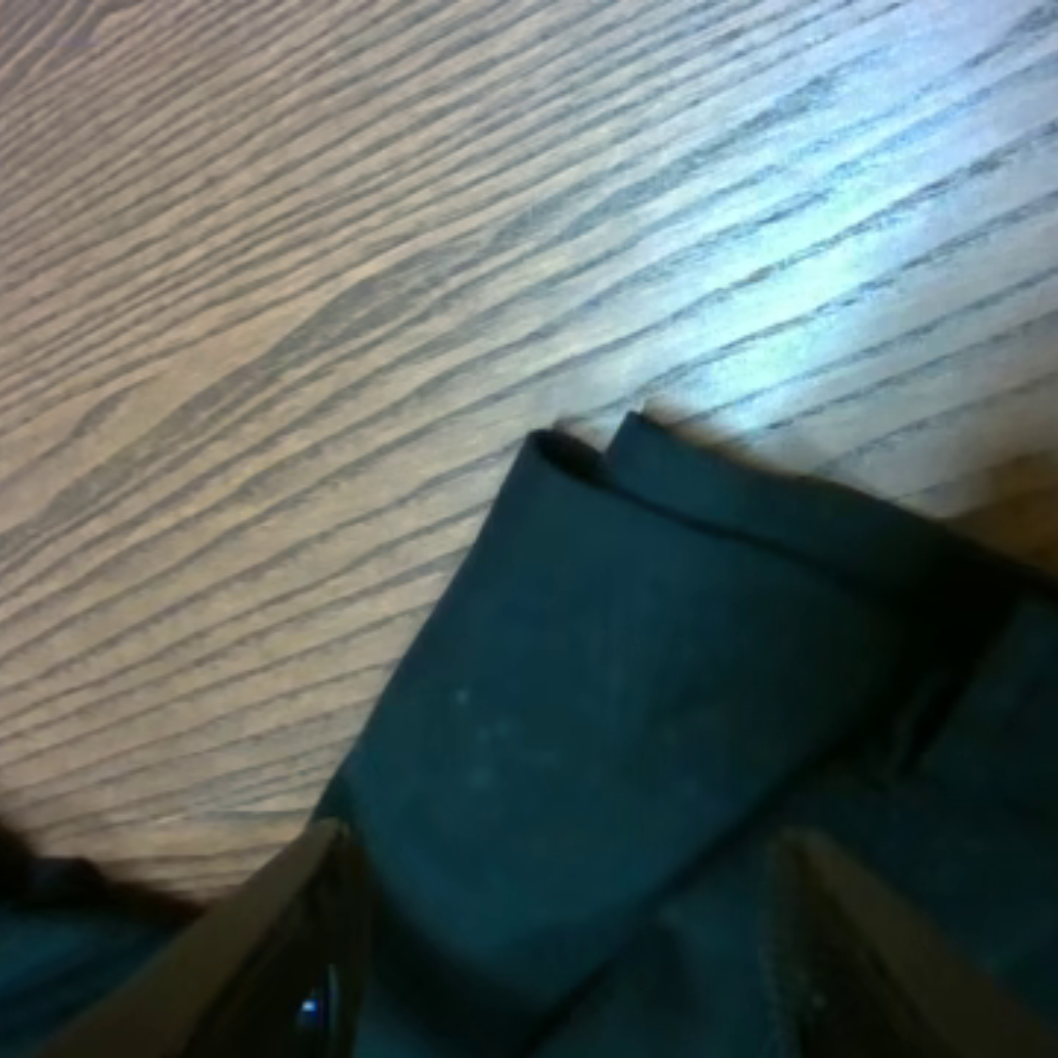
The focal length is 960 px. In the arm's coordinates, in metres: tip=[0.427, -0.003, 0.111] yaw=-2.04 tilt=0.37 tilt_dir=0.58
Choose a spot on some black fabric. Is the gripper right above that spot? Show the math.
Black fabric: at (730, 659)
Going straight down, the gripper lands at: (735, 573)
Gap right in the image ≈ 0.001 m
Gap up in the image ≈ -0.019 m
Image right, in the arm's axes = (cos(yaw), sin(yaw)) = (cos(-2.04), sin(-2.04)) = (-0.452, -0.892)
Image up, in the arm's axes = (-sin(yaw), cos(yaw)) = (0.892, -0.452)
Move = gap right × image right + gap up × image up = 0.001 × (-0.452, -0.892) + (-0.019) × (0.892, -0.452) = (-0.017, 0.008) m
Goal = tip + move = (0.427, -0.003) + (-0.017, 0.008) = (0.410, 0.005) m
Distance to move = √((-0.017)² + 0.008²) = 0.019 m
Lined up (within 0.02 m)? 0.019 < 0.02, so yes
